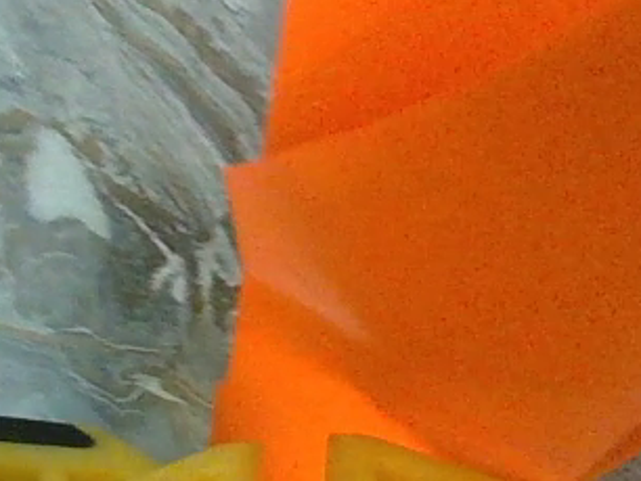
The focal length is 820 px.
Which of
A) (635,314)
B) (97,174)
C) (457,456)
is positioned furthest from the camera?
(97,174)

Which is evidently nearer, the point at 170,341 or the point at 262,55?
the point at 262,55

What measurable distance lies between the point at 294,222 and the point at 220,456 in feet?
0.09

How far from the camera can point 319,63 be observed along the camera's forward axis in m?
0.09

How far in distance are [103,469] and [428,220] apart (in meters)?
0.07

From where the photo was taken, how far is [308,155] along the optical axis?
0.09m

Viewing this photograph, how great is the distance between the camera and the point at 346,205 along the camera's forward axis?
9.3 centimetres

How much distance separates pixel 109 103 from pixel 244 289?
0.117ft

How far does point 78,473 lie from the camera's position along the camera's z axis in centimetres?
12.7

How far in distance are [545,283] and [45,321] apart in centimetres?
10.4

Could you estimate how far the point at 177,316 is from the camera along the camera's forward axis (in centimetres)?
12.8

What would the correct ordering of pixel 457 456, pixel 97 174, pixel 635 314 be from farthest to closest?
1. pixel 97 174
2. pixel 457 456
3. pixel 635 314

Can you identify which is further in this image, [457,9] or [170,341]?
[170,341]

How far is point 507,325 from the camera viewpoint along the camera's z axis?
3.30 inches

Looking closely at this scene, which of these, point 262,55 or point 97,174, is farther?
point 97,174

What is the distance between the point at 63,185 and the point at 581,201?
91 millimetres

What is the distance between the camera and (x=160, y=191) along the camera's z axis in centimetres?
12.1

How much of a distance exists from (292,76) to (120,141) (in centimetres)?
3.7

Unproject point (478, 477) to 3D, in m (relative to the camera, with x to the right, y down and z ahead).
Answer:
(0.015, 0.023, 0.081)

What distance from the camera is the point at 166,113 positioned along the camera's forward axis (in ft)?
0.38

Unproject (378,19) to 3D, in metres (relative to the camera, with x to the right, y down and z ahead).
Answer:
(0.006, -0.023, 0.085)

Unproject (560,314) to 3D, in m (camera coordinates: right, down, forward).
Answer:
(0.023, 0.007, 0.079)

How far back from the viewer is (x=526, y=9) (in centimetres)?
7.2
